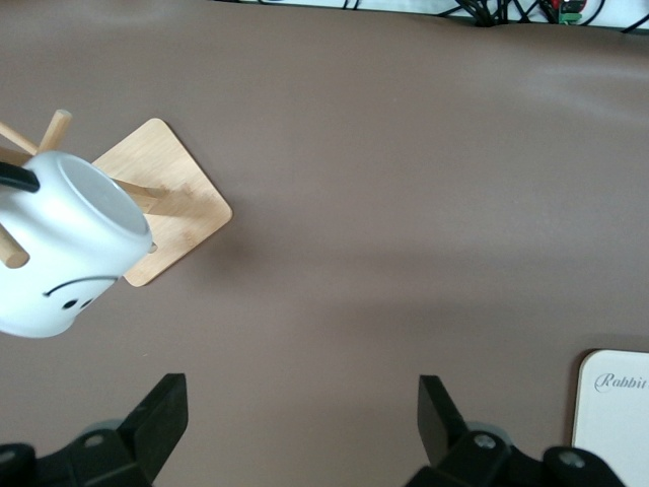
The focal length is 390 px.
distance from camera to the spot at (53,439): 50.5 cm
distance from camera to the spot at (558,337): 53.7 cm
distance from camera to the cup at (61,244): 21.5 cm
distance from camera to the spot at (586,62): 52.8 cm
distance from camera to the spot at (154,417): 12.2 cm
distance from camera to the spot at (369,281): 52.1 cm
